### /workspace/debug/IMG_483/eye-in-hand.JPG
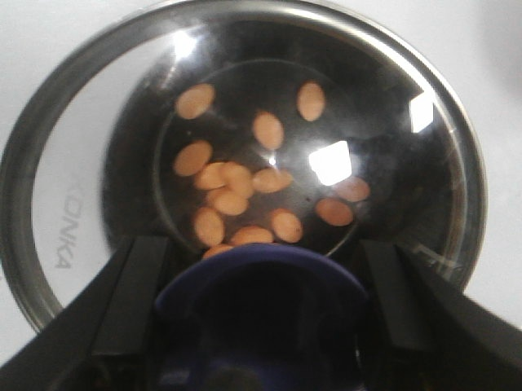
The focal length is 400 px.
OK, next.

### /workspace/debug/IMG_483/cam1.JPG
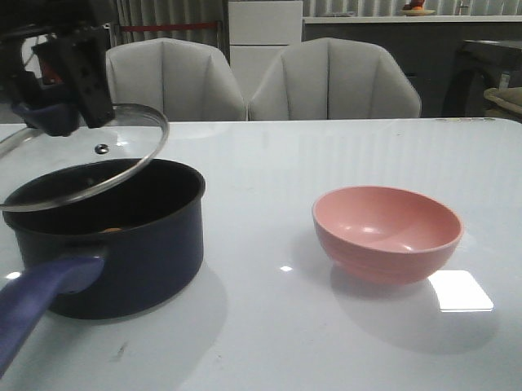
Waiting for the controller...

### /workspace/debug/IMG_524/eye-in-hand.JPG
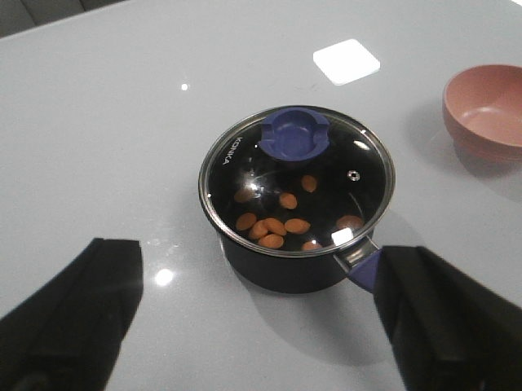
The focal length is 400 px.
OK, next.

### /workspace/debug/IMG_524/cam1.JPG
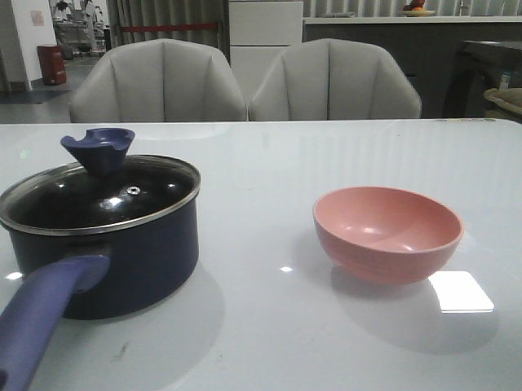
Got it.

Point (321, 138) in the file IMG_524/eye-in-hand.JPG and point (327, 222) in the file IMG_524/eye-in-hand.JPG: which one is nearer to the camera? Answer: point (321, 138) in the file IMG_524/eye-in-hand.JPG
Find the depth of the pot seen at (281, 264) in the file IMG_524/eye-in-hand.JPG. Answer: 12.9 in
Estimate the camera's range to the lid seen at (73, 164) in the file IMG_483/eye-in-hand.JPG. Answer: 10.0 in
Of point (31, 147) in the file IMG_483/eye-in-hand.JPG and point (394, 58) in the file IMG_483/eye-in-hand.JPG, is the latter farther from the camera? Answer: yes
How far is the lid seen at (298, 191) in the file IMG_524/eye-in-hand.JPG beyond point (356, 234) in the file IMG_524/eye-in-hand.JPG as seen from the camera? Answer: 3.3 in
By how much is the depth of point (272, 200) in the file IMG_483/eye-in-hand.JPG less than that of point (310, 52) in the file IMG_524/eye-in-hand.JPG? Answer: 14.3 in
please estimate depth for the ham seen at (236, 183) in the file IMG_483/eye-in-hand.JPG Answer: 10.4 in
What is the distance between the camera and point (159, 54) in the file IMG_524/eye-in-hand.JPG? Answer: 26.0 in
